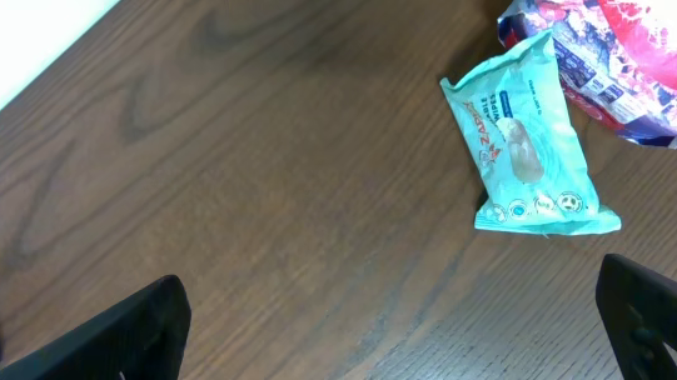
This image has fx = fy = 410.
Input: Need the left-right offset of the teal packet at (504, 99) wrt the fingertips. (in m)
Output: I'd say 0.076 meters to the right.
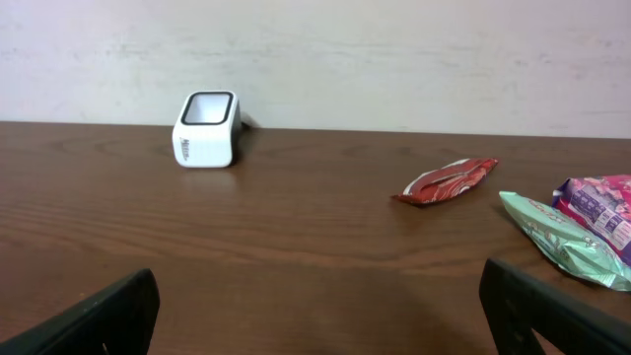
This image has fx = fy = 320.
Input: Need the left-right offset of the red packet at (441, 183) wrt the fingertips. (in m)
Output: I'd say 0.160 meters to the right.
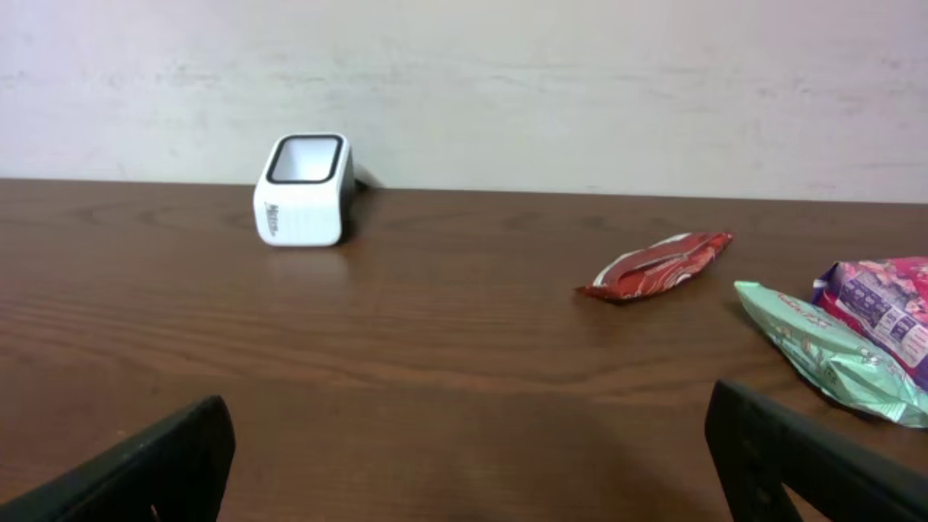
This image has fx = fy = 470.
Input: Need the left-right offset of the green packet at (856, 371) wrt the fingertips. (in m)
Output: I'd say 0.229 meters to the right.
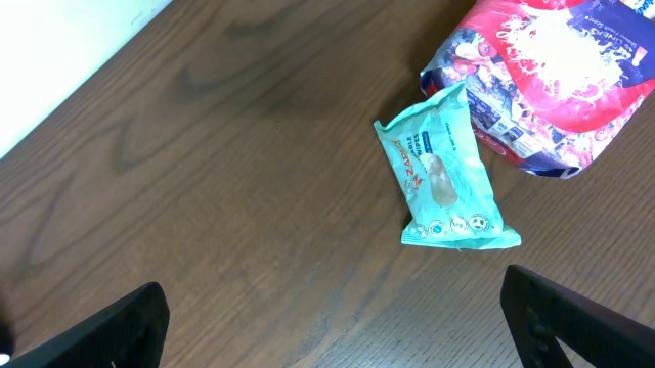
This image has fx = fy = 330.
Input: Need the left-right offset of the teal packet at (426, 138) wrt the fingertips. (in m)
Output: I'd say 0.076 meters to the right.
